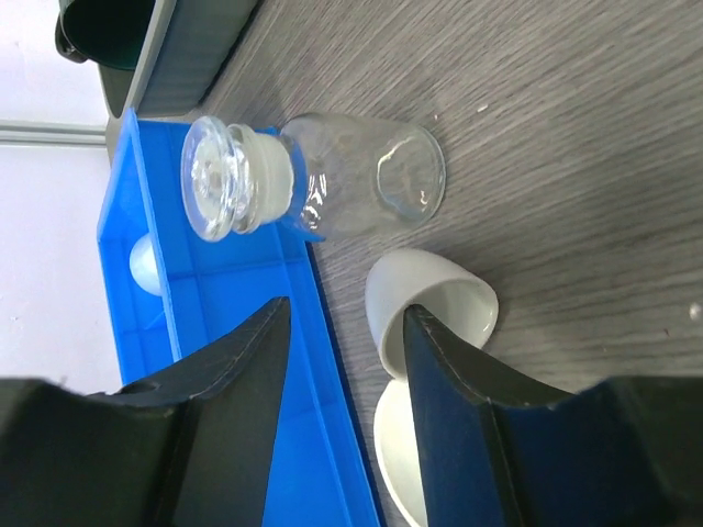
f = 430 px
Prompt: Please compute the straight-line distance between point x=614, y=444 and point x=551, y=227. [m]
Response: Roughly 0.113 meters in a straight line.

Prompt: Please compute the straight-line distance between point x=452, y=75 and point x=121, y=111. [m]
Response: Roughly 0.311 meters in a straight line.

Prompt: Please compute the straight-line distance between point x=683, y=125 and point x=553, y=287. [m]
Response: Roughly 0.057 meters in a straight line.

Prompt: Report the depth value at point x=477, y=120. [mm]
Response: Around 156 millimeters.

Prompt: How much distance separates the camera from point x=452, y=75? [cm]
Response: Roughly 16.2 centimeters.

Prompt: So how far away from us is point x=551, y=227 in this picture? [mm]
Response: 138 millimeters or so.

